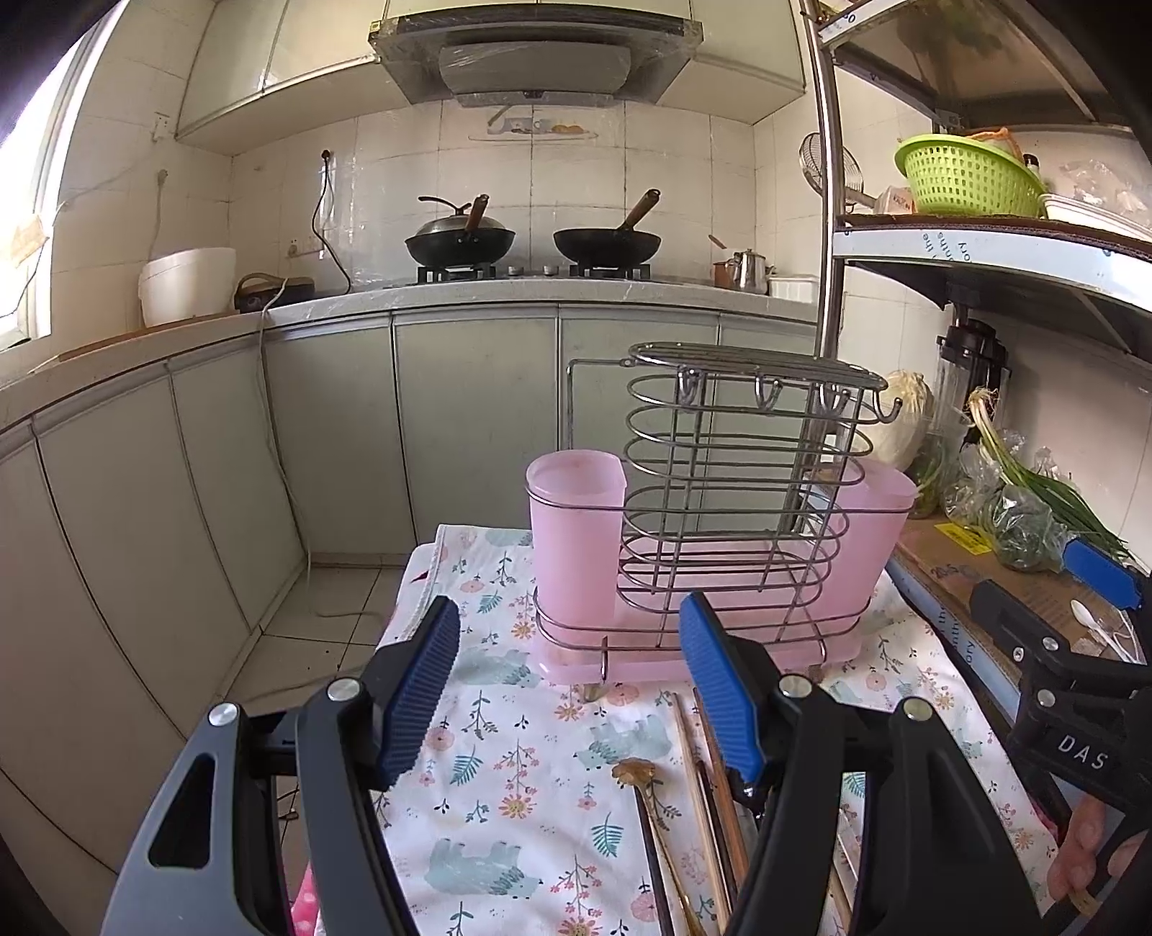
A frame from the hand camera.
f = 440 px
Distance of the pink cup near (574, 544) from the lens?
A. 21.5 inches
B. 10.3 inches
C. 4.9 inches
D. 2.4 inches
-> B. 10.3 inches
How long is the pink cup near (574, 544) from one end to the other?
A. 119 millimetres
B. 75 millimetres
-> A. 119 millimetres
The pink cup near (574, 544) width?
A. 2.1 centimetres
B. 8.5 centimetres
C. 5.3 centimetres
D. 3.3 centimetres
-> C. 5.3 centimetres
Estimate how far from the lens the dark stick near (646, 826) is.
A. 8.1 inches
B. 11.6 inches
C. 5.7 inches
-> A. 8.1 inches
